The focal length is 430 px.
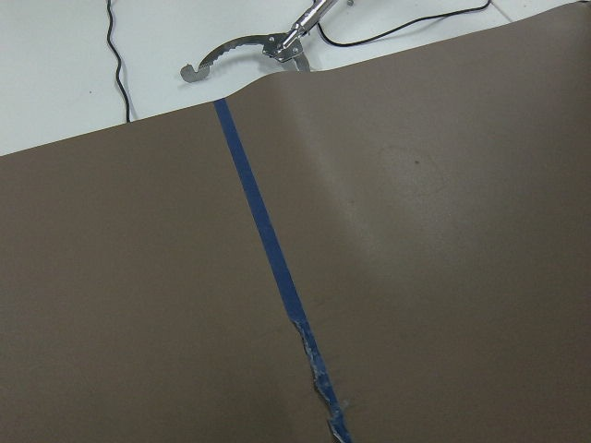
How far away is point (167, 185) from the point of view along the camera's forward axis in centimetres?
31.3

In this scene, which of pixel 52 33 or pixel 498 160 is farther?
pixel 52 33

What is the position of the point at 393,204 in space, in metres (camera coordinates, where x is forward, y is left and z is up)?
(0.297, -0.068, 0.014)

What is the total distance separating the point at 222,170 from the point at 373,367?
174 mm

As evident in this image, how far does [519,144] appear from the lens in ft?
1.053

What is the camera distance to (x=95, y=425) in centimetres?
23.1

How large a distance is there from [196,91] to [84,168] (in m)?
0.225

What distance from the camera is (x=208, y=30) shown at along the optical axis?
573 mm

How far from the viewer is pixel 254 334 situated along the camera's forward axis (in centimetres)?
25.4

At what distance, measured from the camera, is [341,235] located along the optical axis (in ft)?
0.936

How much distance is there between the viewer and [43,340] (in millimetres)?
257

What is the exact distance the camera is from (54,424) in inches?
9.15

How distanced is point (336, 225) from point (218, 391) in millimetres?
127

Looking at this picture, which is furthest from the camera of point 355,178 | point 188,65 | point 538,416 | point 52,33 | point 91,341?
point 52,33

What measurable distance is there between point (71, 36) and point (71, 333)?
0.478m

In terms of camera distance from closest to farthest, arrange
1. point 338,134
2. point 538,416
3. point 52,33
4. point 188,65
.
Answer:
point 538,416, point 338,134, point 188,65, point 52,33

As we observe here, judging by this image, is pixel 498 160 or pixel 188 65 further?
pixel 188 65

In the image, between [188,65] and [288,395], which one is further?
[188,65]

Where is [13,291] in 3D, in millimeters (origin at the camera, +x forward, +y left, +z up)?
(274, 181, -43)

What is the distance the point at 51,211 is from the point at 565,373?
1.123 ft

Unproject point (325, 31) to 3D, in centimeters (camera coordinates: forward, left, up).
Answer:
(56.5, -3.9, 25.3)

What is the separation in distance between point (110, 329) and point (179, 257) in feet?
0.195

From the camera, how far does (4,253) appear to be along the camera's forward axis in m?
0.289
